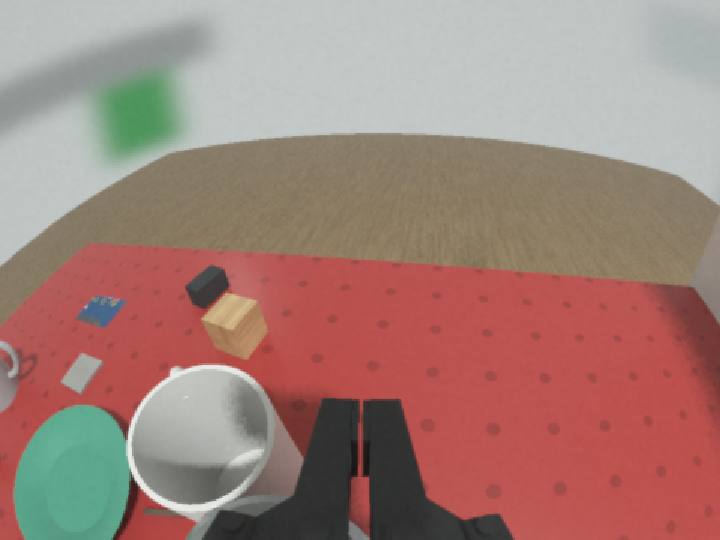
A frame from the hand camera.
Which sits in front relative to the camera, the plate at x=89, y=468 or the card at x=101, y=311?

The plate.

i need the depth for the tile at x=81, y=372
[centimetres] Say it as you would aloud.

Twenty-five centimetres.

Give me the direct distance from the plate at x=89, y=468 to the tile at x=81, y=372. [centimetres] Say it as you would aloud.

Thirteen centimetres.

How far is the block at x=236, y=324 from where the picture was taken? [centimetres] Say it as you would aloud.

Twenty-five centimetres.

